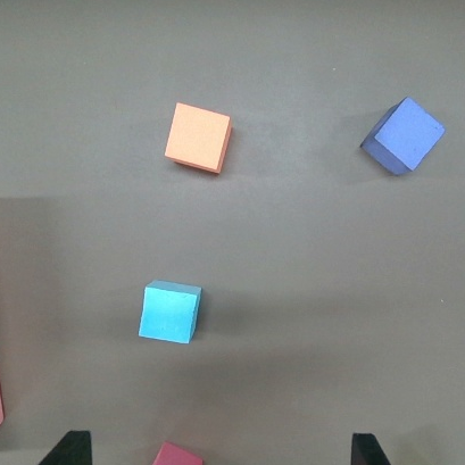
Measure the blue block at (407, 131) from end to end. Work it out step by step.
Real size ≈ 7.4 cm
Edge pixels: (381, 164), (424, 111)
Apparent size = √((424 − 381)² + (164 − 111)²) = 68 px
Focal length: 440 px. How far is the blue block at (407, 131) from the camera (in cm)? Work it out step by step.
Distance = focal length × real size ÷ apparent size = 440 × 7.4 ÷ 68 = 47.9 cm
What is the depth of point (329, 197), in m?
0.558
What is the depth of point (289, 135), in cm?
54.6
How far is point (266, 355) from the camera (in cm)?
58.8
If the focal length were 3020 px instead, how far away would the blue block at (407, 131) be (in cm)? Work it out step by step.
Distance = focal length × real size ÷ apparent size = 3020 × 7.4 ÷ 68 = 328.6 cm
